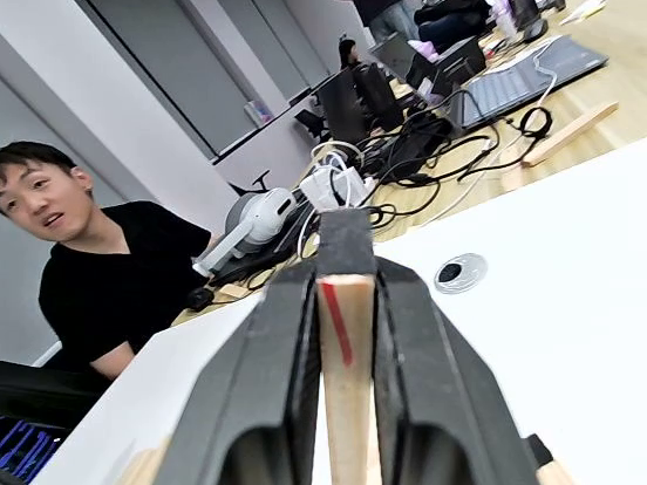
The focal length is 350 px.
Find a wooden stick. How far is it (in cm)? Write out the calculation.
Position in the image: (553, 143)
Edge pixels: (524, 164), (611, 103)
Size in pixels = √((611 - 524)² + (164 - 103)²) = 106 px
Physical size ≈ 13.2 cm
Depth = focal length · physical size / size in pixels = 350 · 13.2 / 106 = 43.6 cm
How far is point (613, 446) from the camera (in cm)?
18.3
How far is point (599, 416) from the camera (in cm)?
19.8
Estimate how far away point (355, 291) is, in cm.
7.8
